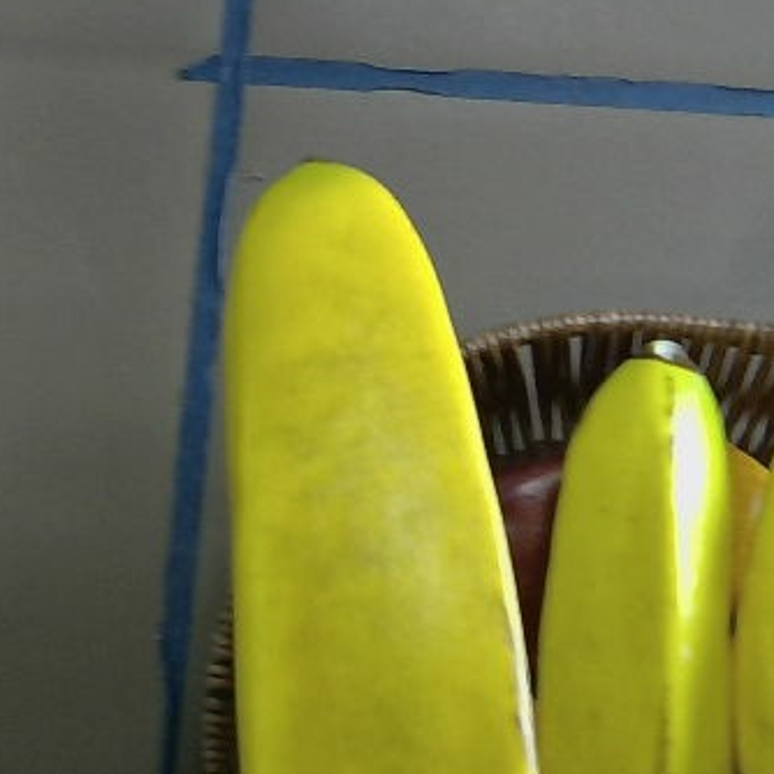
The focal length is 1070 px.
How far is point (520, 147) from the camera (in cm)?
35.4
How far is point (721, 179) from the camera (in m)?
0.350
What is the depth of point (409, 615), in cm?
12.9
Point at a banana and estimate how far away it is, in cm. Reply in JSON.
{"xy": [383, 701], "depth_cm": 12.5}
